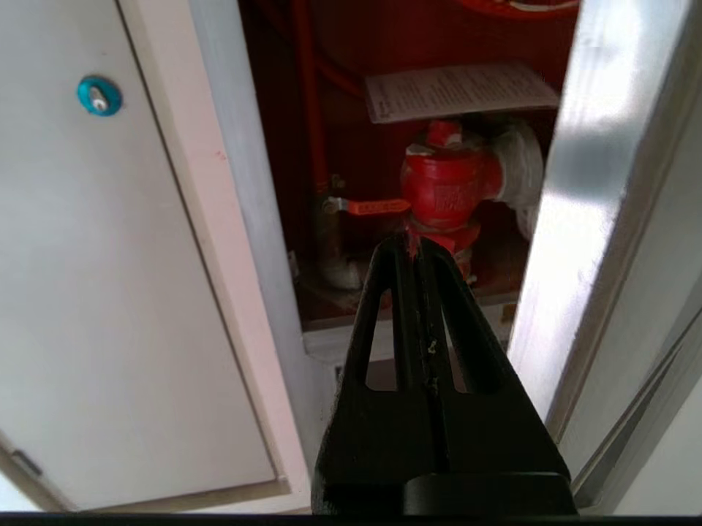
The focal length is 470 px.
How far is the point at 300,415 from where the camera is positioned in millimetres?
735

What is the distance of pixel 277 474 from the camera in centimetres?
124.4

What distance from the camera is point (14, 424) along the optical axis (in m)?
1.00

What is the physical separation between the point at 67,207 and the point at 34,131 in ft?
0.39

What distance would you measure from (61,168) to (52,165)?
0.040 ft

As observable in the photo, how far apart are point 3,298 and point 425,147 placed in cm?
73.1

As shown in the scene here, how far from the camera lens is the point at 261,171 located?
1.544 ft

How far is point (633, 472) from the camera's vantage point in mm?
1028

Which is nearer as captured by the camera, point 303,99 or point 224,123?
point 224,123

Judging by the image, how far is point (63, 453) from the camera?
42.41 inches

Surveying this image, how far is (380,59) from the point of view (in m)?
0.59

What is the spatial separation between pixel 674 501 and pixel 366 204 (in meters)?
0.90

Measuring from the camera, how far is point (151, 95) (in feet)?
2.08

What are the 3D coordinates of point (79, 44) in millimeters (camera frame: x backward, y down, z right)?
(-589, -266, -329)

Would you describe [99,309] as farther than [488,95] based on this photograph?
Yes

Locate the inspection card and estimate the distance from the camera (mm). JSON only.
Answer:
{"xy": [461, 90], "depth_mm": 518}

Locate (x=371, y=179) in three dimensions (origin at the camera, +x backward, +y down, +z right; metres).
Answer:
(-0.687, -0.122, 0.032)

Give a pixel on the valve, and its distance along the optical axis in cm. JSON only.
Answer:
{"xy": [443, 187], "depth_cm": 56.7}

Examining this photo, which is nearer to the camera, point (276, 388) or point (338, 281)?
point (338, 281)
